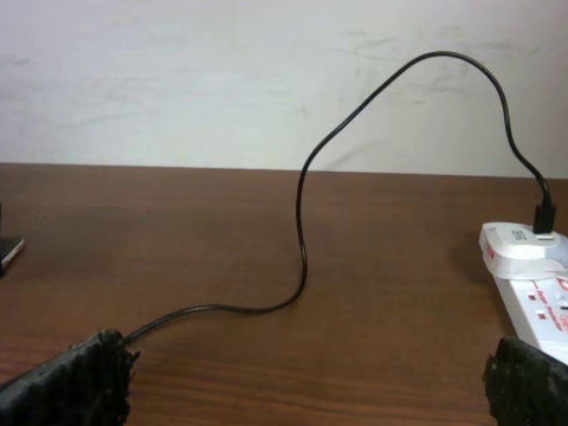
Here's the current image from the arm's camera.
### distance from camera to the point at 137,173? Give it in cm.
It's about 65.7cm away.

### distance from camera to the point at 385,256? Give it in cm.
It's about 41.4cm away.

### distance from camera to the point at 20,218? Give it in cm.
It's about 53.9cm away.

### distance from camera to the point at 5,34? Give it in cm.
It's about 60.9cm away.

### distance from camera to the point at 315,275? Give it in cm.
It's about 39.3cm away.

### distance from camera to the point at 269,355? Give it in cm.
It's about 30.9cm away.

